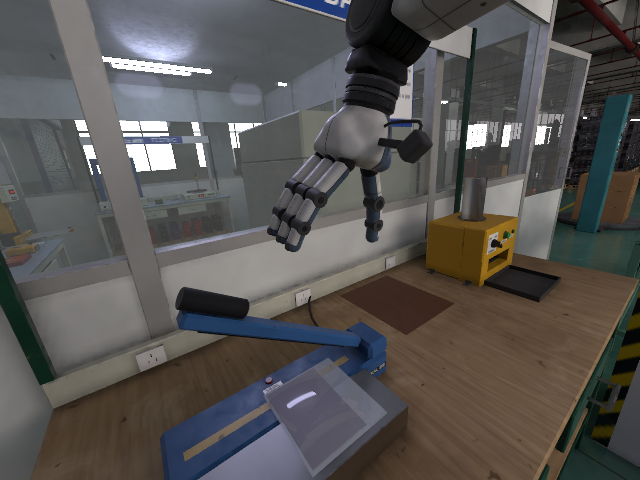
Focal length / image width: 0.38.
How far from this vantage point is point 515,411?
1.674ft

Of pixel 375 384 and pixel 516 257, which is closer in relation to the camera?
pixel 375 384

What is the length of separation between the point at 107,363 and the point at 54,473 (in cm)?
20.6

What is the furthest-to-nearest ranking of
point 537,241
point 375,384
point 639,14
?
point 639,14
point 537,241
point 375,384

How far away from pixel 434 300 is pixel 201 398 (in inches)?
29.71

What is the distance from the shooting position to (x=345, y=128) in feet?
0.876

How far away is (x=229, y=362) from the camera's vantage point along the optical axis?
0.687 m

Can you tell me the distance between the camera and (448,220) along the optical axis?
1.077 meters

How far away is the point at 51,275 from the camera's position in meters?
0.574

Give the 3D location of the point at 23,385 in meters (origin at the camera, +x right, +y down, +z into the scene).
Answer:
(-0.665, 0.326, 0.583)

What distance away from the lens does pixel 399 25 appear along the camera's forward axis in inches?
9.60

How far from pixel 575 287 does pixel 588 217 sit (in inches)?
174.36

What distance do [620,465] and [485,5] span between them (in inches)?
74.30

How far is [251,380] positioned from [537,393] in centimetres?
62.5

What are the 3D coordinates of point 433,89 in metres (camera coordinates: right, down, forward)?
(0.514, -0.682, 1.179)

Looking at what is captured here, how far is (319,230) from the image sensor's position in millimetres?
972

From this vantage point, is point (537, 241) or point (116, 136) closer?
point (116, 136)

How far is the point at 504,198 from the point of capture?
73.74 inches

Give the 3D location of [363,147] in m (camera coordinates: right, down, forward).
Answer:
(0.045, -0.095, 0.267)

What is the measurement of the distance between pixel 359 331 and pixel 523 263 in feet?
3.177

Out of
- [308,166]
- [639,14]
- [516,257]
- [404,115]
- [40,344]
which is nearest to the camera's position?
[308,166]

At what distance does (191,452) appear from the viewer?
41.8 centimetres

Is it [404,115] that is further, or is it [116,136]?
[404,115]
